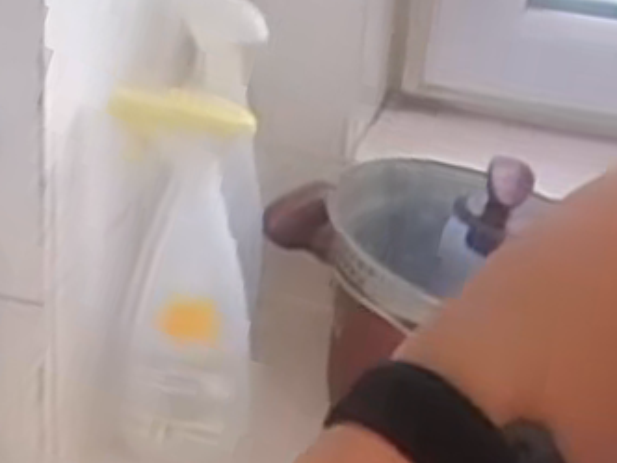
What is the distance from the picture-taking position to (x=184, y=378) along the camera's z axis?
935 mm

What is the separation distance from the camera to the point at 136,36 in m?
1.089

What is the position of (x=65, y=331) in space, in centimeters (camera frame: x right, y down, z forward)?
(-15.9, 6.6, 90.7)

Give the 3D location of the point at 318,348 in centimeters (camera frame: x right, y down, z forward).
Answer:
(0.9, 10.4, 122.1)

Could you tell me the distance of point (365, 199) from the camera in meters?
1.093

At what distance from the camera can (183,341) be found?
929 mm

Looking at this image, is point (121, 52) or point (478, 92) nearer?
point (121, 52)

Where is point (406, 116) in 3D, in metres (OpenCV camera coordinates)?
(0.093, -0.110, 1.307)

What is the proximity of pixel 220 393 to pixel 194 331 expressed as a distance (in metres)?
0.045

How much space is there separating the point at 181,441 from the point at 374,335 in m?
0.151

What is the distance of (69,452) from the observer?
0.941 metres

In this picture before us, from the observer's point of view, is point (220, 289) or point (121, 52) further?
point (121, 52)

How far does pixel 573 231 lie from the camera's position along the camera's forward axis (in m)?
0.359

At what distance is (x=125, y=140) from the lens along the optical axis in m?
0.906

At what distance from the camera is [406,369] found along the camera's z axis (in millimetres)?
334

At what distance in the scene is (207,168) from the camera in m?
0.919

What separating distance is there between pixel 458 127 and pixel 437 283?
382 mm

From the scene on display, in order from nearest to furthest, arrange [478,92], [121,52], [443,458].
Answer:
[443,458]
[121,52]
[478,92]

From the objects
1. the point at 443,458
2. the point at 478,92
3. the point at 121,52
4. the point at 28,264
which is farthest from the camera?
the point at 478,92

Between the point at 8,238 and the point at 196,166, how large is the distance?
5.18 inches

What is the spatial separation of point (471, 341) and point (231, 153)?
592 millimetres

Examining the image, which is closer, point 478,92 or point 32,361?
point 32,361
